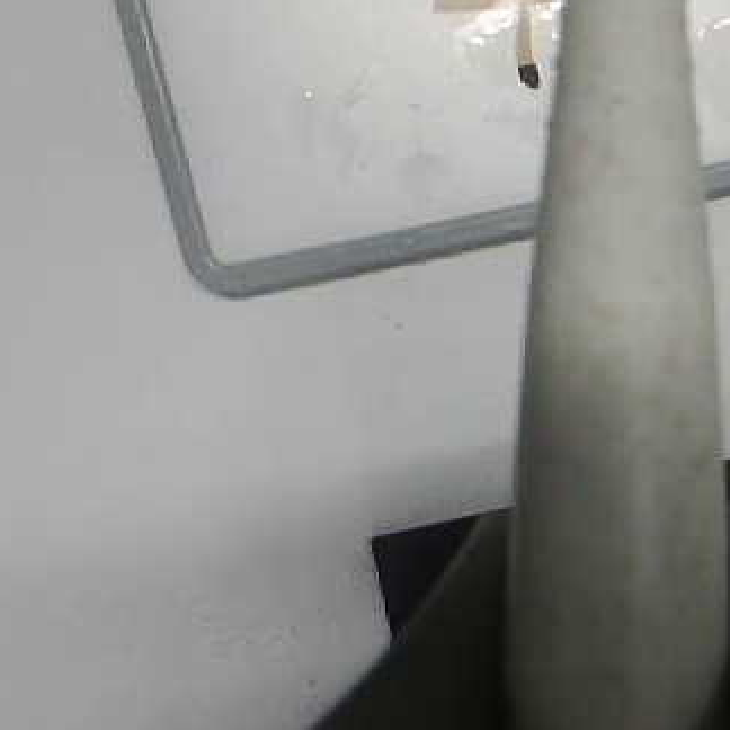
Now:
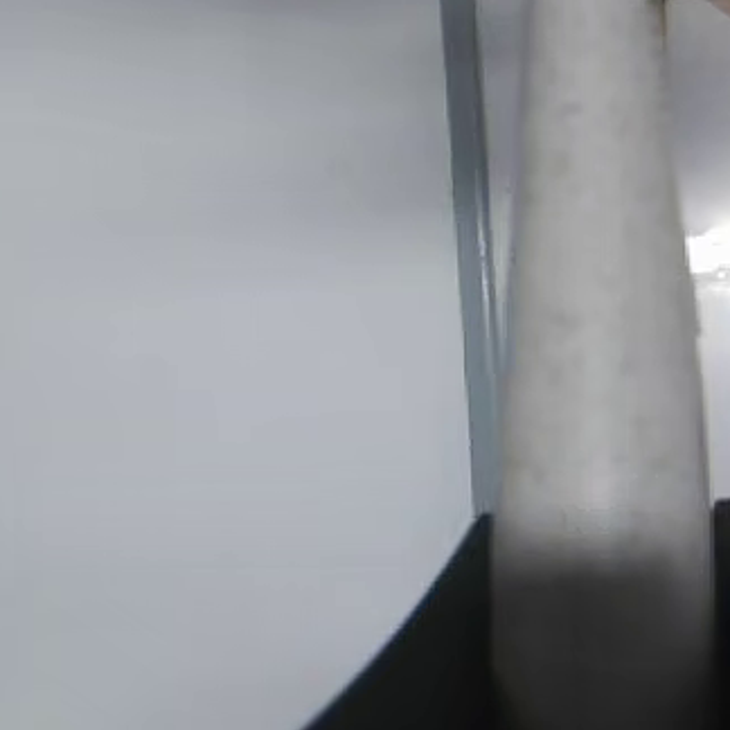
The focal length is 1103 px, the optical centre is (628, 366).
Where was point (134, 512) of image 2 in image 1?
out of view
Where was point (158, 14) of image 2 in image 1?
out of view
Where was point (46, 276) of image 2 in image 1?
out of view
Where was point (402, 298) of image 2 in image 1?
out of view
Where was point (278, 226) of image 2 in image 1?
out of view
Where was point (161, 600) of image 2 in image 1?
out of view
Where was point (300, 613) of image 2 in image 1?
out of view
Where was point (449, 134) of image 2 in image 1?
out of view
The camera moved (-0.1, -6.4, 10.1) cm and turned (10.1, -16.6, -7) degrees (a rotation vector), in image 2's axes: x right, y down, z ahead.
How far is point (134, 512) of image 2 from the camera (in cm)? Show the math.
In image 1: out of view, so can't triangulate
Estimated depth ≈ 25.7 cm
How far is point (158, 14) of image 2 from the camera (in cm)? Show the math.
In image 1: out of view, so can't triangulate
Estimated depth ≈ 26.3 cm
